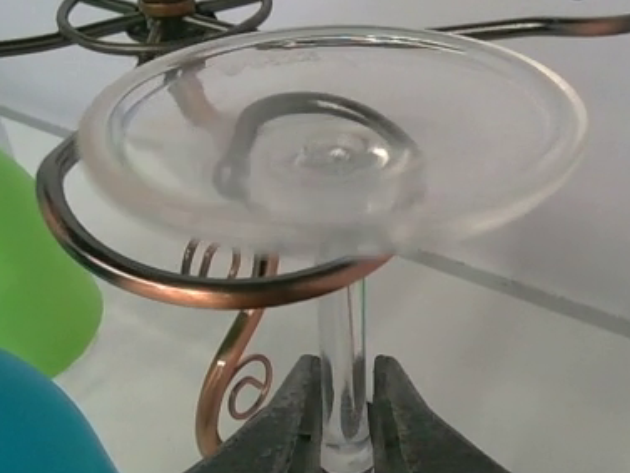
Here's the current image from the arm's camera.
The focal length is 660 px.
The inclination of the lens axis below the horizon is 37 degrees.
